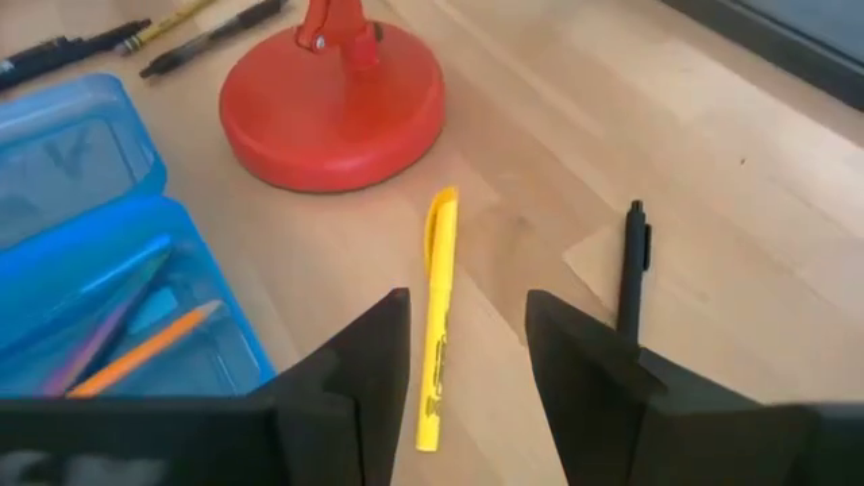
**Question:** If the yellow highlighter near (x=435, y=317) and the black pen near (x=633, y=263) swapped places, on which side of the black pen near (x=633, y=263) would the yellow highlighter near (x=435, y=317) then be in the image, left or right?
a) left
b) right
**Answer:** b

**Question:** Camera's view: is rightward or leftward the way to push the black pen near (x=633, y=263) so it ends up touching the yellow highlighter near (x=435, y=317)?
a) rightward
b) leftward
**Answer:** b

